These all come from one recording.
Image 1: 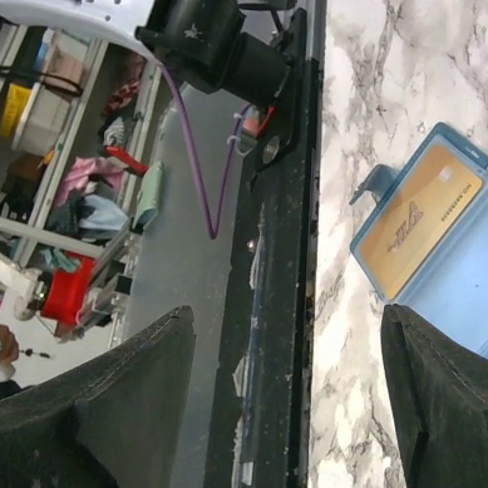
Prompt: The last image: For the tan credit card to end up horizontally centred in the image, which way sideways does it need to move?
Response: Left.

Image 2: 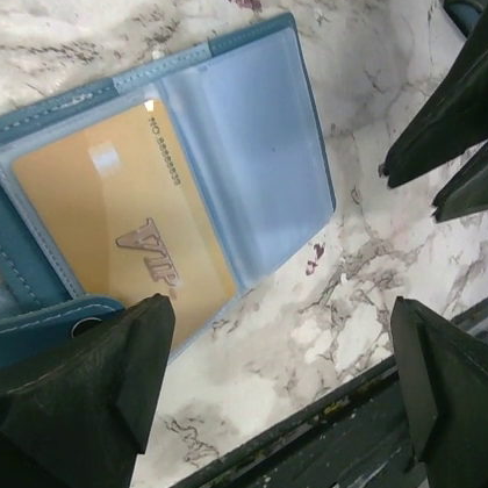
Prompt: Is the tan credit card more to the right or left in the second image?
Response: Left.

